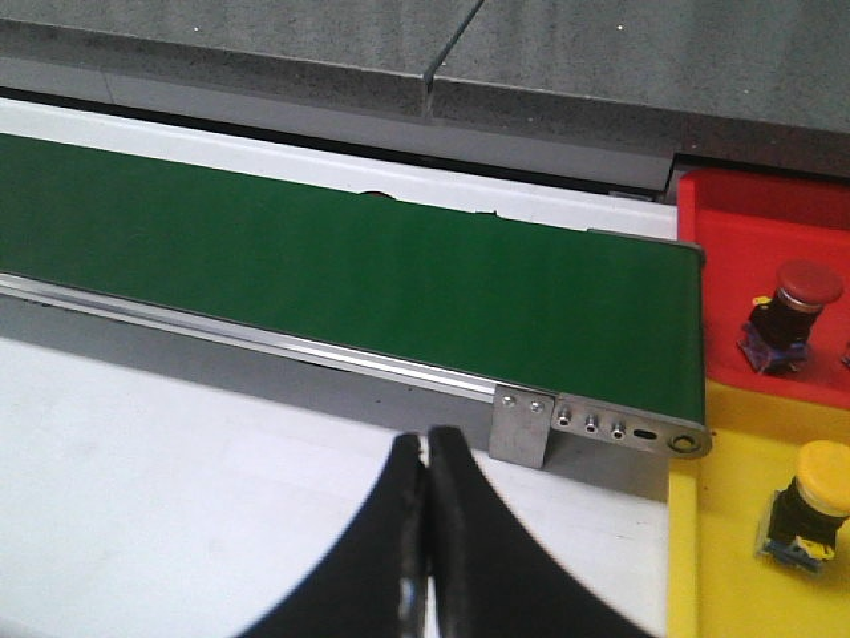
[INFO] lateral and vertical gripper move to the yellow tray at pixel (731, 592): 15.7 centimeters to the right, then 18.9 centimeters down
[INFO] the red button at pixel (810, 282) lateral side relative to the gripper: Right
[INFO] fingers to the yellow button at pixel (821, 459) forward along the approach axis: 17.1 centimeters
[INFO] the red button at pixel (810, 282) along-axis offset from the gripper tips: 28.5 centimeters
[INFO] the metal bracket at pixel (521, 411) L/R of the fingertips: Right
